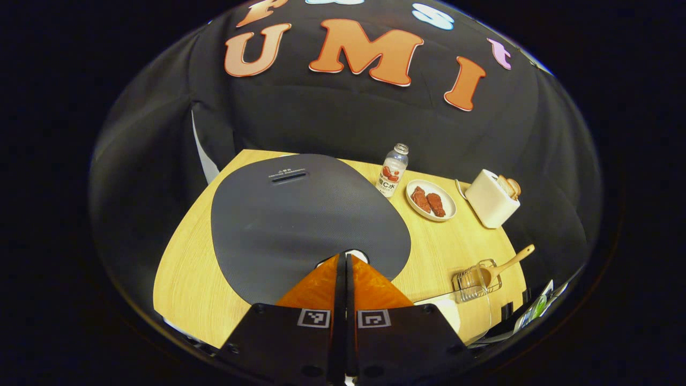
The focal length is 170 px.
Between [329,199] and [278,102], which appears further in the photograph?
[278,102]

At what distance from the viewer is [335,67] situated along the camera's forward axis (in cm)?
42.5

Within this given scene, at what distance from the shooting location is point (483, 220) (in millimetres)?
466

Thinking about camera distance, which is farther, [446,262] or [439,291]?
[446,262]

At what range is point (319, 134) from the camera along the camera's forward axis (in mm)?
645

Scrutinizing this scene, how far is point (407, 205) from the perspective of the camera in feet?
1.71

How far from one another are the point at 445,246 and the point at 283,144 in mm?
756

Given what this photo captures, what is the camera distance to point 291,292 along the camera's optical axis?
0.283 feet

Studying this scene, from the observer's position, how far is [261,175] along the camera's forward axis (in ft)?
0.70

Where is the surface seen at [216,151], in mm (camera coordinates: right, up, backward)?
(-710, 283, -748)

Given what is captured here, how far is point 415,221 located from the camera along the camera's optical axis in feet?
1.52

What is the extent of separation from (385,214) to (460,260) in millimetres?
356

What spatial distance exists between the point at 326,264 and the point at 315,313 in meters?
0.07

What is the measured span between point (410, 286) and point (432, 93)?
0.70 meters

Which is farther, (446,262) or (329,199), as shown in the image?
(446,262)

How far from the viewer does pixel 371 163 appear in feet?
2.38

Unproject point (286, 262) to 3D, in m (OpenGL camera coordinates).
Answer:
(-0.052, -0.072, -0.143)

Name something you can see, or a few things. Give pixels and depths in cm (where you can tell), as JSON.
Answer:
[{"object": "rice cooker", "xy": [300, 220], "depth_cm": 17.9}, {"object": "pale button", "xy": [358, 254]}]
